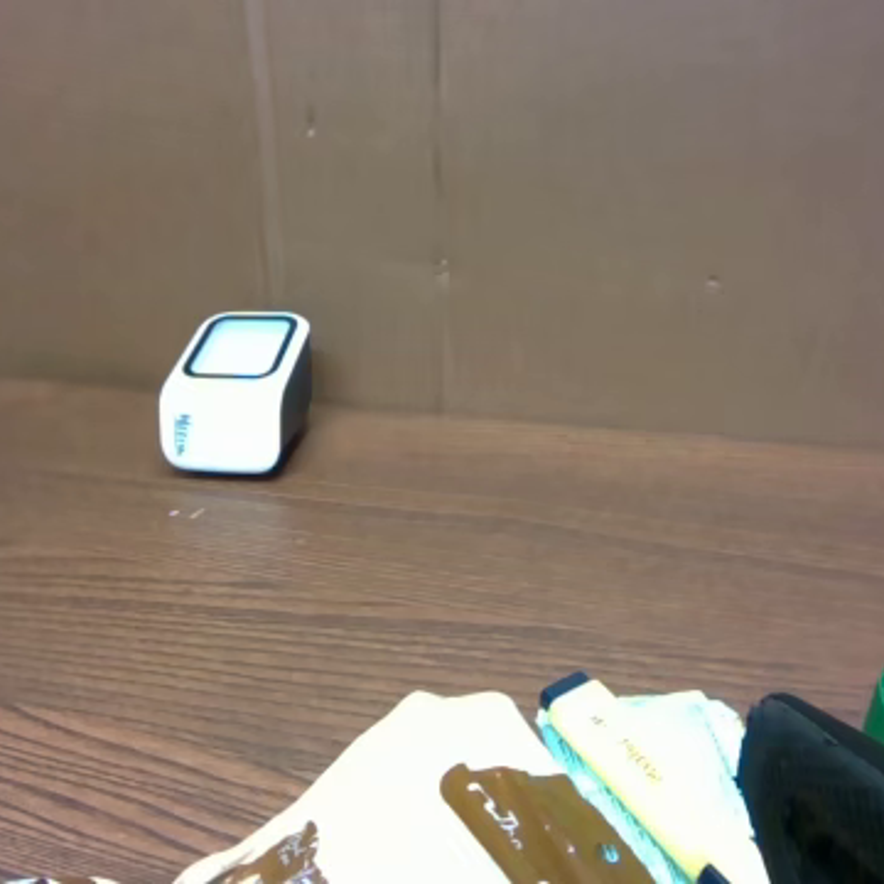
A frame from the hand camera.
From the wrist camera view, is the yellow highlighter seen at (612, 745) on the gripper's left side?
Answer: Nope.
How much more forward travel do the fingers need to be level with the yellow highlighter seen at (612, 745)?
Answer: Approx. 0.143 meters.
